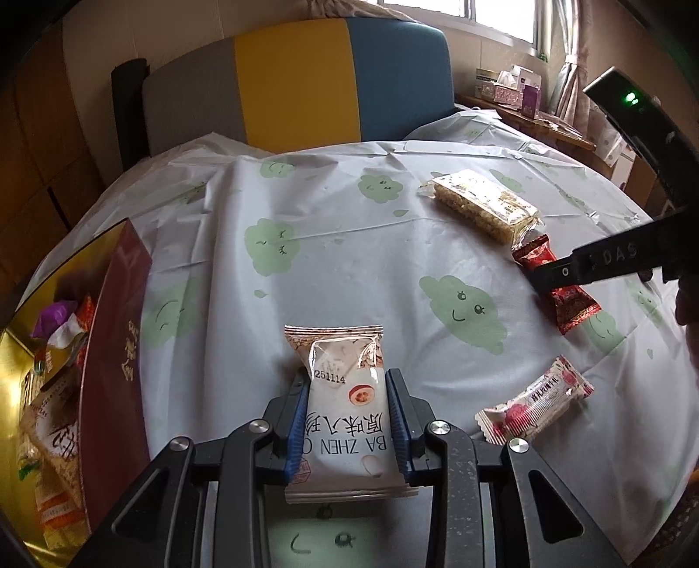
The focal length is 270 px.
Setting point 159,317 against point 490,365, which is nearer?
point 490,365

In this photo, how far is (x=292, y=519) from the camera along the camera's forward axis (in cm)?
8.3

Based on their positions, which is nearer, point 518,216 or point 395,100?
point 518,216

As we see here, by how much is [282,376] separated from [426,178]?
0.850ft

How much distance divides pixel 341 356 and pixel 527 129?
3.362 ft

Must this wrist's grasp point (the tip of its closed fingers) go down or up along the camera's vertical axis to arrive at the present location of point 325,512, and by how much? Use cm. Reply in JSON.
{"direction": "down", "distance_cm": 5.1}

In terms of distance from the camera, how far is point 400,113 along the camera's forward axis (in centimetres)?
72.3

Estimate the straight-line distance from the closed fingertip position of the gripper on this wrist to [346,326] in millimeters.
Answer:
29

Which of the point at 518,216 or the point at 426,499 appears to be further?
the point at 518,216

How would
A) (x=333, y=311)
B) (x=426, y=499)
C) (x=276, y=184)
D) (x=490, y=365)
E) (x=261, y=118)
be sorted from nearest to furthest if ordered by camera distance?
1. (x=426, y=499)
2. (x=490, y=365)
3. (x=333, y=311)
4. (x=276, y=184)
5. (x=261, y=118)

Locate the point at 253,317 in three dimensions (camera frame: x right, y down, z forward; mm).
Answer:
(-55, 8, 151)

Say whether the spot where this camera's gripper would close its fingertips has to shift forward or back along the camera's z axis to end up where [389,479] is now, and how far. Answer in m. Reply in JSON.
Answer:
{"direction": "back", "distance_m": 0.047}

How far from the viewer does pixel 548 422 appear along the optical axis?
3.62 inches

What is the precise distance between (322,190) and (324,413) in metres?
0.219

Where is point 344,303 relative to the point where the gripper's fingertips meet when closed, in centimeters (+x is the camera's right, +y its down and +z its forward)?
(-0.2, -3.6, 2.9)

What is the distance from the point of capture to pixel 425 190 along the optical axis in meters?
0.252

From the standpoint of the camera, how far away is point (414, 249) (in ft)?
0.626

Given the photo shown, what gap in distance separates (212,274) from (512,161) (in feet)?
1.507

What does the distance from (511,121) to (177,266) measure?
3.532 feet

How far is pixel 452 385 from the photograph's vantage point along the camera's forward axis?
0.123 metres

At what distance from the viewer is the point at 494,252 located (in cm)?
19.0

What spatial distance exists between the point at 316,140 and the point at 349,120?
12.7cm

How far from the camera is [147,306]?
0.539 feet

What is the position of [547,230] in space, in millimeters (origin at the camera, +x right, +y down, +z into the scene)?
(209, -78, 216)

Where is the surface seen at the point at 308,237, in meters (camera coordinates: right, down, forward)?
(-0.030, -0.051, 0.201)

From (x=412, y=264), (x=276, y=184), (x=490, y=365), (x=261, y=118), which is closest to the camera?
(x=490, y=365)

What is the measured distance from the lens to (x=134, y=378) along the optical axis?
0.386 ft
